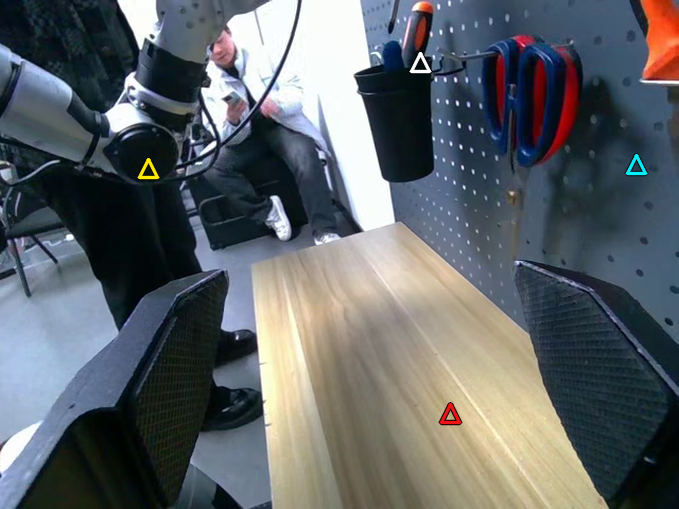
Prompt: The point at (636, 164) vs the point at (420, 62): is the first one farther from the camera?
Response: Nope

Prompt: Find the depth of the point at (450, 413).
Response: 37.6 cm

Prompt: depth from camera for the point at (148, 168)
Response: 39.9 cm

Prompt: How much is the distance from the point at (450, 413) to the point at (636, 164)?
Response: 24.7 cm

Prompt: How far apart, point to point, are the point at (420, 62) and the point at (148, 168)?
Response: 28.4 cm

